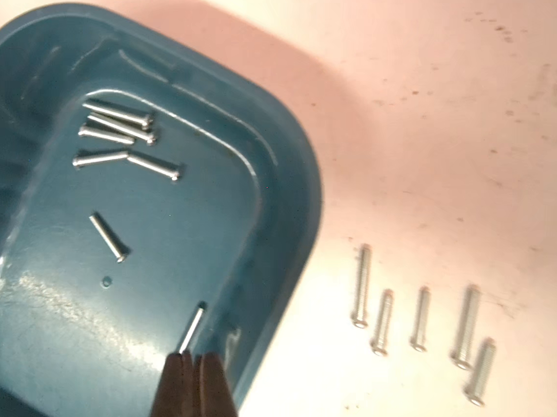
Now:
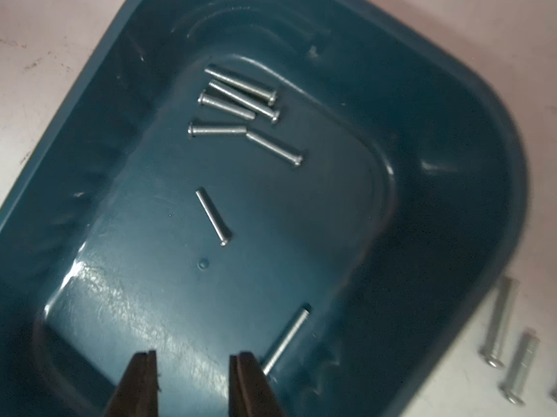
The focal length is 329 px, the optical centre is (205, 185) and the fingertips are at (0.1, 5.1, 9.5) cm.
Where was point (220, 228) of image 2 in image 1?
[116, 247]
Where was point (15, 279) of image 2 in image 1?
out of view
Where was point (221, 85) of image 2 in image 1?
[100, 117]
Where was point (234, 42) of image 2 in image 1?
[106, 77]
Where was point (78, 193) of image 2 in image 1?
out of view
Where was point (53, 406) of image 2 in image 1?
out of view
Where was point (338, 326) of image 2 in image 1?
[225, 316]
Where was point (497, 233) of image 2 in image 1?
[305, 219]
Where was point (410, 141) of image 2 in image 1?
[260, 146]
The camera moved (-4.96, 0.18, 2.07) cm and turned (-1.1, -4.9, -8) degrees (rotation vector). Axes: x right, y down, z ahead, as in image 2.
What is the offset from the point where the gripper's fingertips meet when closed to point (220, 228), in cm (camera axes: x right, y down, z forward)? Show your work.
Match in image 1: (116, 247)
Lens distortion: small
Corrected for the turn = (116, 247) rotated by (1.1, 4.9, 8) degrees = (139, 229)
Shift in x = 139 − 220 = -81 px
Pixels from centre = 139 − 205 = -66 px
Depth = (focal length × move right − pixels from centre × move ahead) ÷ shift = (329 × (-4.96) − (-66) × 2.07) ÷ (-81) = (-1631.84 − (-136.62)) ÷ (-81) = -1495.22 ÷ (-81) = 18.5 cm
Right of the camera ≈ 0.9 cm
Down from the camera ≈ 2.2 cm
Offset = (right, down, depth) − fingertips = (0.9, 2.2, 18.5) − (0.1, 5.1, 9.5) = (0.8, -2.9, 9.0) cm
Between the fingers? no
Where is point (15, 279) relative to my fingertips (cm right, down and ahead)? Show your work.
Match in image 1: out of view, so can't triangulate
Depth ≈ 17.2 cm
Right of the camera ≈ -9.9 cm
Down from the camera ≈ 4.6 cm
Offset = (right, down, depth) − fingertips = (-9.9, 4.6, 17.2) − (0.1, 5.1, 9.5) = (-10.0, -0.5, 7.7) cm
Between the fingers? no
